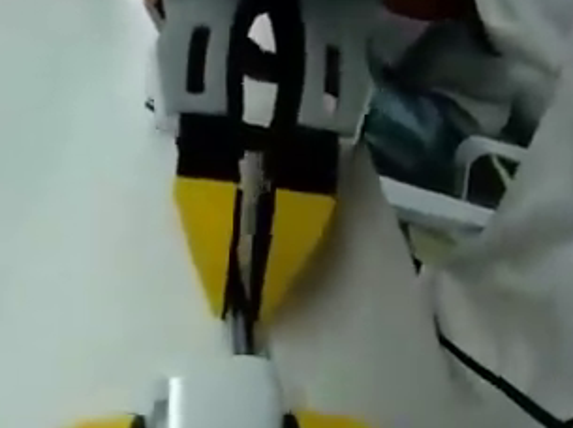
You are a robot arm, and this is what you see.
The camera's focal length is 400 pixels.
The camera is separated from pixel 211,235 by 5.1in.
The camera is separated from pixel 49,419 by 4.2in.
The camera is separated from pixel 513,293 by 11.9in.
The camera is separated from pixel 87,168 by 8.0in.
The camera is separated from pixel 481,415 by 10.9in.
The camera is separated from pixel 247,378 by 4.1in.
